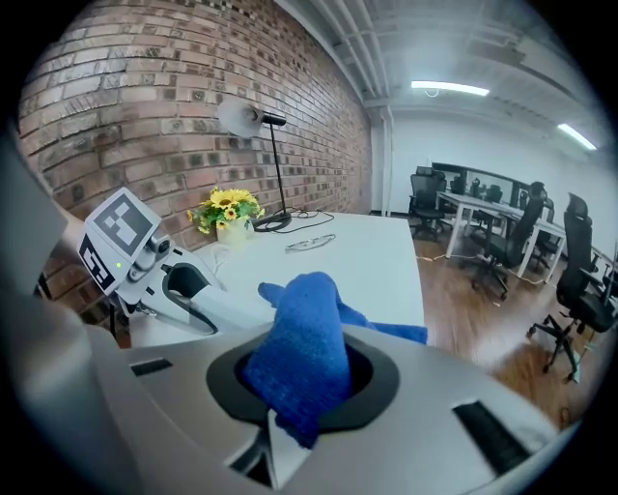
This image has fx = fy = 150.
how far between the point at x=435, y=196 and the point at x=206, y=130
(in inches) 125.4
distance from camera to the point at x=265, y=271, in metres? 0.293
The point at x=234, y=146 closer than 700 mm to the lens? Yep
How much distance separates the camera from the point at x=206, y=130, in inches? 14.1
